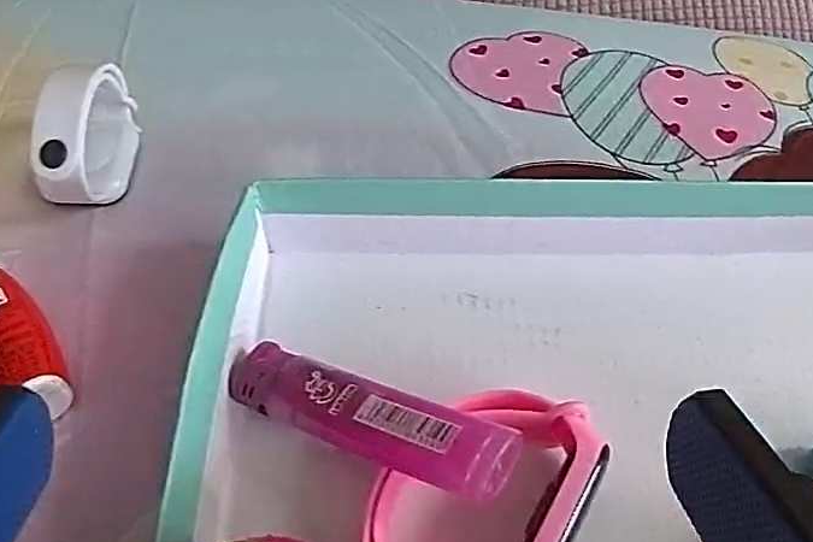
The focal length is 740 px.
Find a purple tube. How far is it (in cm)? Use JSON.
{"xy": [443, 447], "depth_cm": 15.7}
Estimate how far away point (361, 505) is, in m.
0.176
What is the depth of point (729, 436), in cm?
8.8
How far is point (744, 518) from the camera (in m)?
0.080
